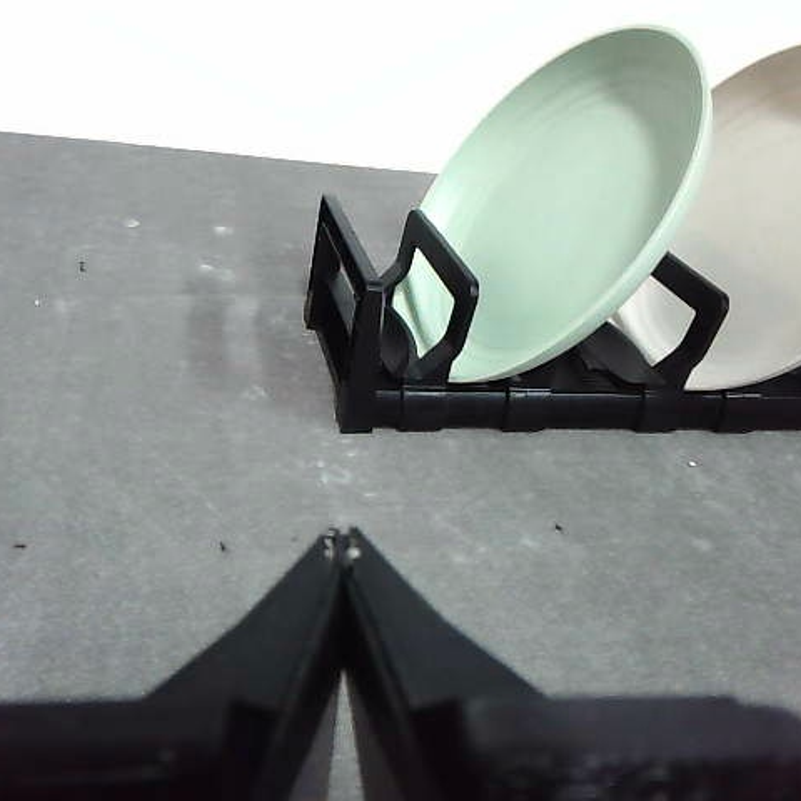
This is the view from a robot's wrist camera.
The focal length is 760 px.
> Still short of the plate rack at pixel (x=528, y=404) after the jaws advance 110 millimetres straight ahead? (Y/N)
Y.
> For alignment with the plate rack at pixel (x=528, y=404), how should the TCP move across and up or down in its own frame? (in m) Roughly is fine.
The in-plane displacement from the gripper axis to the plate rack at pixel (x=528, y=404) amounts to 0.10 metres to the right and 0.07 metres down.
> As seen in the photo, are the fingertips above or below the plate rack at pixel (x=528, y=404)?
In the photo, the fingertips are below the plate rack at pixel (x=528, y=404).
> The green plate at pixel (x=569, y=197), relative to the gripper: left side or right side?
With the gripper as reference, the green plate at pixel (x=569, y=197) sits to the right.
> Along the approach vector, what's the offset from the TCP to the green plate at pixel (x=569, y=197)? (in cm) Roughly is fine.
The remaining forward travel before the fingers are even with the green plate at pixel (x=569, y=197) is 30 centimetres.
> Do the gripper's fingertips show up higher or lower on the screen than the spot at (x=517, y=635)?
The gripper's fingertips are higher in the image.
